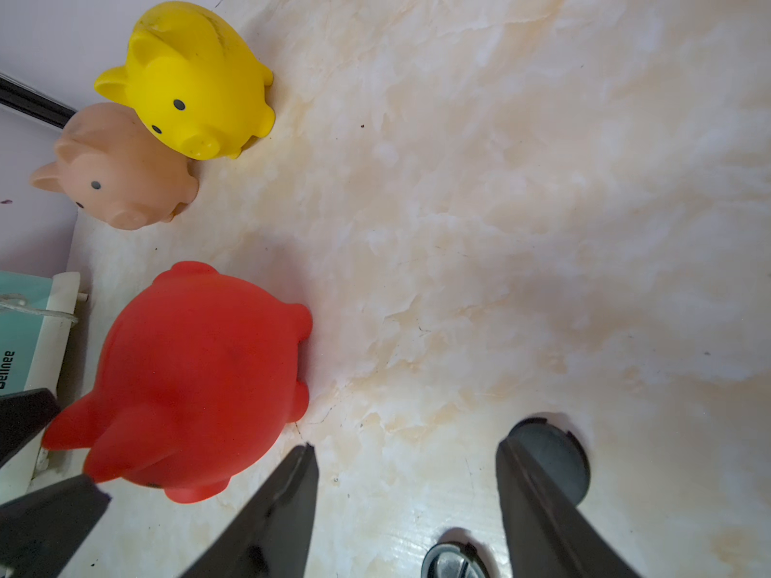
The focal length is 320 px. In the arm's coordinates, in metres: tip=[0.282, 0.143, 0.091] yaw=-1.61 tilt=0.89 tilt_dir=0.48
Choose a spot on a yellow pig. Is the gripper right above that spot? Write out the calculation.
Yellow pig: pixel (191, 79)
Where the gripper would land: (494, 427)
Error right in the image ≈ -0.189 m
Error up in the image ≈ 0.225 m
Image right, in the arm's axes = (cos(yaw), sin(yaw)) = (cos(-1.61), sin(-1.61)) = (-0.039, -0.999)
Image up, in the arm's axes = (-sin(yaw), cos(yaw)) = (0.999, -0.039)
Move = error right · image right + error up · image up = -0.189 · (-0.039, -0.999) + 0.225 · (0.999, -0.039) = (0.232, 0.180) m
New position = tip + move = (0.282, 0.143) + (0.232, 0.180) = (0.514, 0.323) m
Length of the move = √(0.232² + 0.180²) = 0.294 m
Lined up (within 0.02 m)? 0.294 ≥ 0.02, so no
